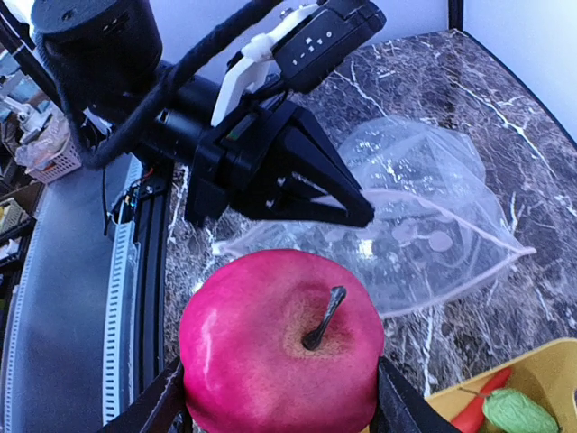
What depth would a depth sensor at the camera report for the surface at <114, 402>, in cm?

About 36.1 cm from the camera.

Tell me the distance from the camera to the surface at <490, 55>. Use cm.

I'd say 49.1 cm.

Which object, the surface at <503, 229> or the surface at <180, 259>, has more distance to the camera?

The surface at <180, 259>.

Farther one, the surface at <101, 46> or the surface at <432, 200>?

the surface at <432, 200>

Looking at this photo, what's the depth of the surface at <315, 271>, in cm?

It's roughly 9.7 cm from the lens.

